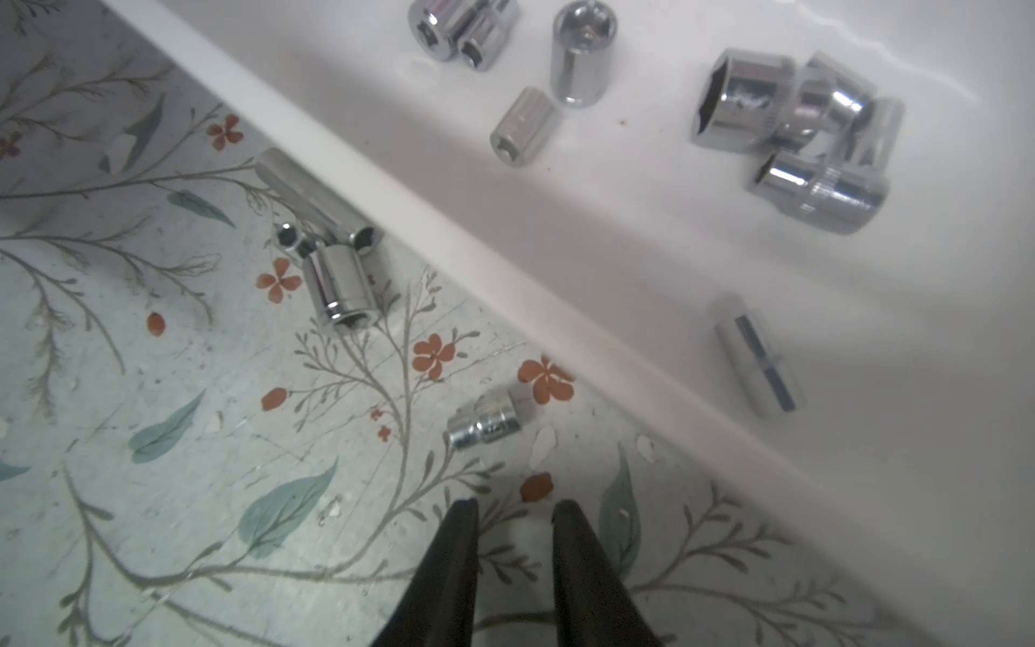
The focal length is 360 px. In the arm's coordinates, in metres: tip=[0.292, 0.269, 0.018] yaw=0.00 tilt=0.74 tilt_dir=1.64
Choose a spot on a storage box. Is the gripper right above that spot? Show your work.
Storage box: at (616, 268)
Spot straight below the gripper: (516, 517)
Offset right in the picture ≈ 0.032 m
Offset up in the picture ≈ 0.068 m
Picture right, in the arm's axes = (cos(yaw), sin(yaw)) = (cos(0.00), sin(0.00)) = (1.000, 0.000)
Picture up, in the arm's axes = (-sin(yaw), cos(yaw)) = (0.000, 1.000)
Move = offset right × picture right + offset up × picture up = 0.032 × (1.000, 0.000) + 0.068 × (0.000, 1.000) = (0.032, 0.068) m
Goal = tip + move = (0.292, 0.269) + (0.032, 0.068) = (0.324, 0.337) m
Distance to move = √(0.032² + 0.068²) = 0.075 m
Lined up (within 0.02 m)? 0.075 ≥ 0.02, so no
